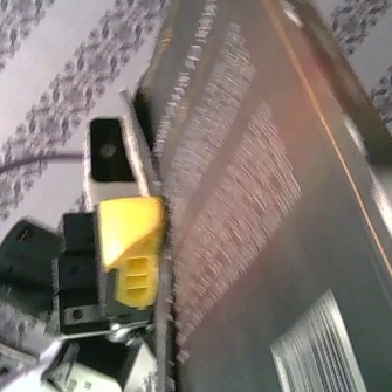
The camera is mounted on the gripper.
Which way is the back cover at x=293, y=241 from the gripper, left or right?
Right.

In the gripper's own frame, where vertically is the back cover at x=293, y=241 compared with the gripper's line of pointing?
12 millimetres up.

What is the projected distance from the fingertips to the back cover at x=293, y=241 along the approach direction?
21 millimetres.

